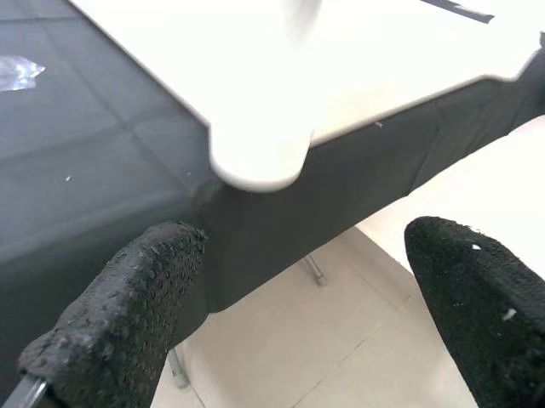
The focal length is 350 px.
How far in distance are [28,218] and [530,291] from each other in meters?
0.171

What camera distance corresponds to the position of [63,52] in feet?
0.863

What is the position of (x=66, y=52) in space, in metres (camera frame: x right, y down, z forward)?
(-0.161, -0.117, 0.264)

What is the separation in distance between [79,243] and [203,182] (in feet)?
0.207

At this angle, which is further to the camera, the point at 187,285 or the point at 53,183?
the point at 53,183

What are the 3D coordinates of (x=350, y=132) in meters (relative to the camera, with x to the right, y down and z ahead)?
(0.050, -0.050, 0.238)

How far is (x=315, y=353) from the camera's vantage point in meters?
0.827

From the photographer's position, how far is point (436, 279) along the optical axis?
85mm

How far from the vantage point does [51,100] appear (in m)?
0.212

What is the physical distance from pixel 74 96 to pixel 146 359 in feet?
0.688

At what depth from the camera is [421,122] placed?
0.285 metres

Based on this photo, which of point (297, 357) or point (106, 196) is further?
point (297, 357)

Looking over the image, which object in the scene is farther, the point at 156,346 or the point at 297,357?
the point at 297,357

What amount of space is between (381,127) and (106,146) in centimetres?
18.3

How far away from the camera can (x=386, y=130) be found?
0.258 meters

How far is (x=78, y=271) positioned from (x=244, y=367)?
733 mm

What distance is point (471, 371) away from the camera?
0.072 meters

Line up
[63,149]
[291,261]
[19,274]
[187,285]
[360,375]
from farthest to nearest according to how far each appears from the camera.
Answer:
1. [360,375]
2. [291,261]
3. [63,149]
4. [19,274]
5. [187,285]

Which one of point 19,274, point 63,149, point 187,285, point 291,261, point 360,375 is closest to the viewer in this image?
point 187,285

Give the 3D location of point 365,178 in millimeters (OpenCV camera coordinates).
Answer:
(68, -21, 266)

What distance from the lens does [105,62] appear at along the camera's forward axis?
26.0cm

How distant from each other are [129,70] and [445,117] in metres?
0.263

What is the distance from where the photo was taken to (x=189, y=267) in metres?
0.092
